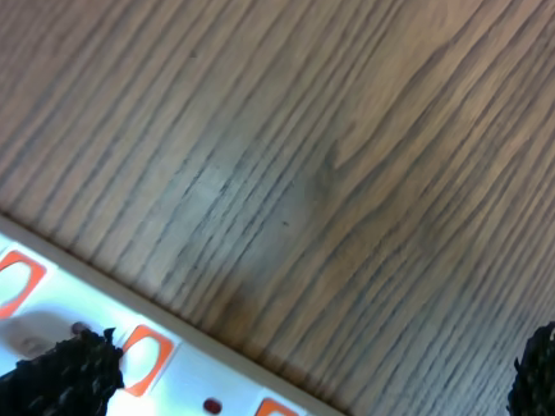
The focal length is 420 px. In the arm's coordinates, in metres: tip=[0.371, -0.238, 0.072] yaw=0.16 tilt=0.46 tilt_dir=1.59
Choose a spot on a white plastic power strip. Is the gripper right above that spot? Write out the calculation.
White plastic power strip: pixel (8, 291)
Where the gripper would land: (308, 291)
Offset right in the image ≈ -0.109 m
Offset up in the image ≈ 0.003 m
Image right, in the arm's axes = (cos(yaw), sin(yaw)) = (cos(0.16), sin(0.16)) = (0.987, 0.159)
Image up, in the arm's axes = (-sin(yaw), cos(yaw)) = (-0.159, 0.987)
Move = offset right · image right + offset up · image up = -0.109 · (0.987, 0.159) + 0.003 · (-0.159, 0.987) = (-0.108, -0.014) m
New position = tip + move = (0.371, -0.238) + (-0.108, -0.014) = (0.263, -0.252) m
Length of the move = √((-0.108)² + (-0.014)²) = 0.109 m
Lined up (within 0.02 m)? 0.109 ≥ 0.02, so no
